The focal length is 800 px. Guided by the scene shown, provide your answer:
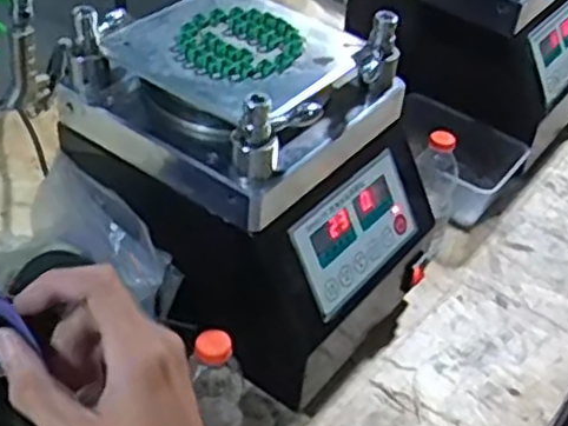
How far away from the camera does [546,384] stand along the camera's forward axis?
29.85 inches

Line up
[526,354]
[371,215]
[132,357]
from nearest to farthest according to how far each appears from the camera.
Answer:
[132,357] → [371,215] → [526,354]

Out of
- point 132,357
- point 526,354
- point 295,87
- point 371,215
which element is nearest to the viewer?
point 132,357

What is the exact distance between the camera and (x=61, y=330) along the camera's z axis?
1.333ft

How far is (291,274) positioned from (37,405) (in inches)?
11.24

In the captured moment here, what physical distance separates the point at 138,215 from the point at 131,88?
105 millimetres

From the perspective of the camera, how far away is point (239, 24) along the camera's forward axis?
68.1 cm

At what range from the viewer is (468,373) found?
2.524 ft

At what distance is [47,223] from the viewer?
713 millimetres

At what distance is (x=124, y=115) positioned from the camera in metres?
0.657

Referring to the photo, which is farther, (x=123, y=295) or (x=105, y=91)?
(x=105, y=91)

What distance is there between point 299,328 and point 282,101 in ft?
0.587

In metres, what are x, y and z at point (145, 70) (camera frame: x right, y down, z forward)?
(-0.109, -0.113, 0.632)

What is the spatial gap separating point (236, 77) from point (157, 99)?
74 millimetres

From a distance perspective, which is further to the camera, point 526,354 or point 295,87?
point 526,354

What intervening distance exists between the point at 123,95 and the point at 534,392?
0.467 metres

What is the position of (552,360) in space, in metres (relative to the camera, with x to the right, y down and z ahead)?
(0.267, 0.147, 0.783)

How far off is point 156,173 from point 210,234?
0.213ft

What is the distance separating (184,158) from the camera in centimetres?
61.1

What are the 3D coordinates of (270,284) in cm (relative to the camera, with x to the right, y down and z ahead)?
(-1.0, 5.5, 61.8)

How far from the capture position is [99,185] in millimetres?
680

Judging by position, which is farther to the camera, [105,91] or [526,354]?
[526,354]

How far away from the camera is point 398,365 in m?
0.764
